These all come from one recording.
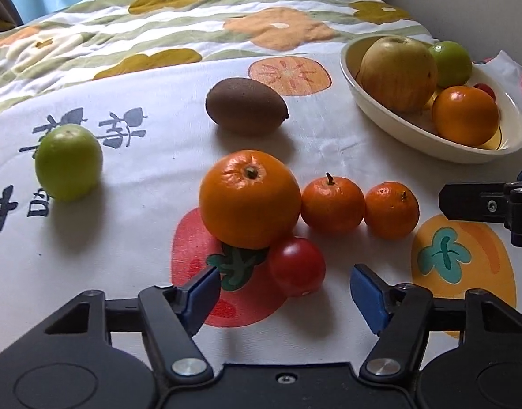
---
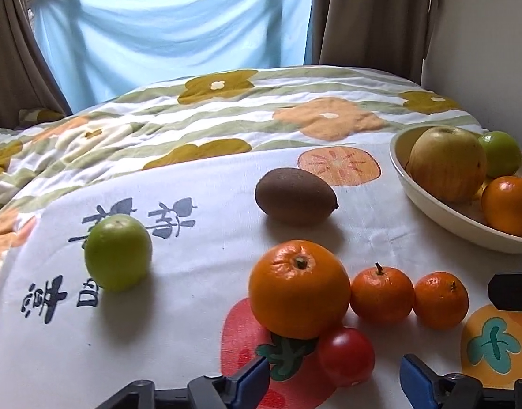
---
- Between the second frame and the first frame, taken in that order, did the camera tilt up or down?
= down
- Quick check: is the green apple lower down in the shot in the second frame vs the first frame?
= yes
